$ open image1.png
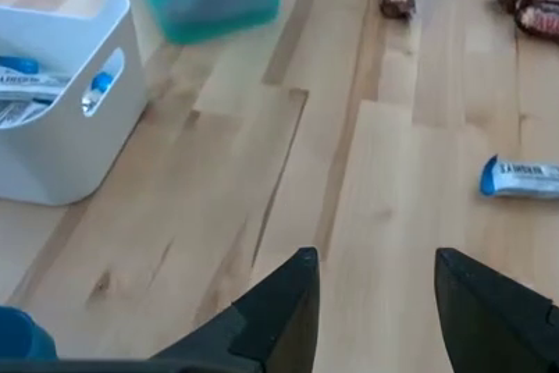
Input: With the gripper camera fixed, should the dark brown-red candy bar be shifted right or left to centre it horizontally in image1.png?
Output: Left.
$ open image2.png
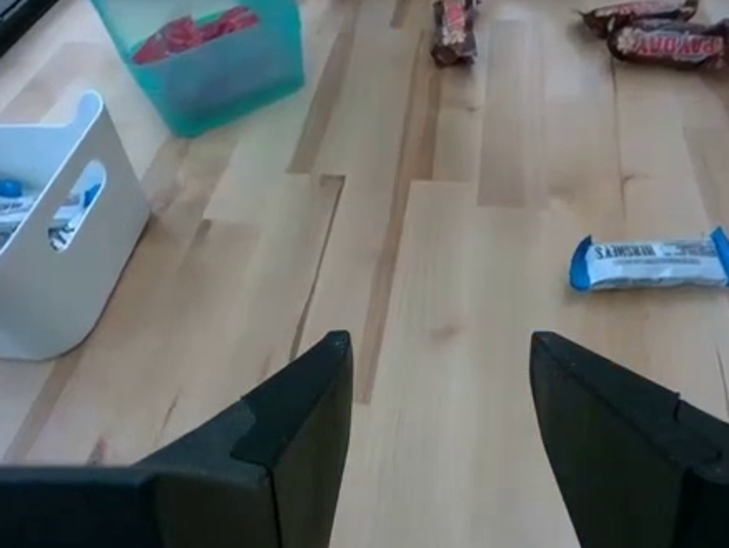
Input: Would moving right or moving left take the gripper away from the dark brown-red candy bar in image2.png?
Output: Left.
